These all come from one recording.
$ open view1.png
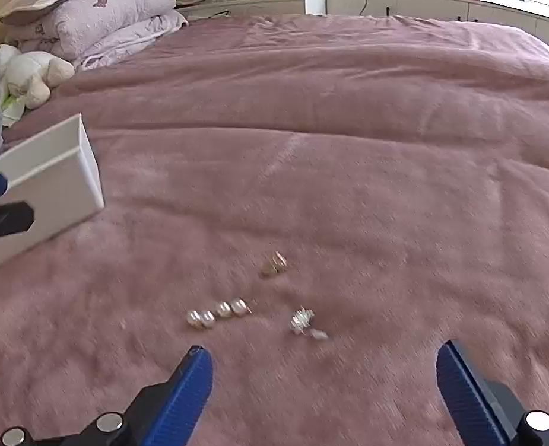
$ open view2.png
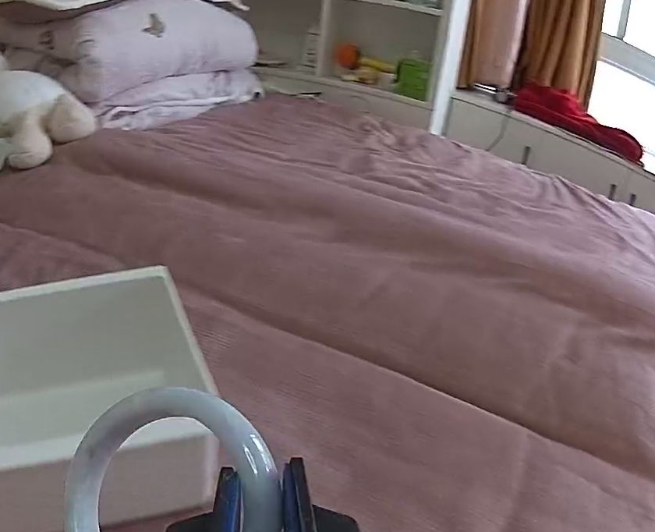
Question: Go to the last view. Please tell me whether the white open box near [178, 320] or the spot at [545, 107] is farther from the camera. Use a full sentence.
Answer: Of the white open box near [178, 320] and the spot at [545, 107], the one farther from the camera is the spot at [545, 107].

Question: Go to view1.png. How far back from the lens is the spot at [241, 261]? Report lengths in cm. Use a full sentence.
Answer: Measured from the camera, the spot at [241, 261] is 32.8 cm away.

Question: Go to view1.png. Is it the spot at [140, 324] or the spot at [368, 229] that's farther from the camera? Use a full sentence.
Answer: Of the spot at [140, 324] and the spot at [368, 229], the one sitting further away is the spot at [368, 229].

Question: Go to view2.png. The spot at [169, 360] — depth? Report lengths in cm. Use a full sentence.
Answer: The photo places the spot at [169, 360] at a depth of 37.2 cm.

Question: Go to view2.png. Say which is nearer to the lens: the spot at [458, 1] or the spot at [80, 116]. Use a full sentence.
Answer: From the camera's viewpoint, the closer of the spot at [458, 1] and the spot at [80, 116] is the spot at [80, 116].

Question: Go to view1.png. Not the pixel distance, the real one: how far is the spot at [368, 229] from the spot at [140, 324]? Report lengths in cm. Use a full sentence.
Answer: From the spot at [368, 229] to the spot at [140, 324] it is 22.4 cm.

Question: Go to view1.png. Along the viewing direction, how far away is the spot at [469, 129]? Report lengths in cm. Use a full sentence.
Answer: The spot at [469, 129] lies at roughly 43.9 cm from the camera.

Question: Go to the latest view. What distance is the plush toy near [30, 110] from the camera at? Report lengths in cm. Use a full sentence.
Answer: In camera coordinates, the plush toy near [30, 110] has a depth of 76.1 cm.

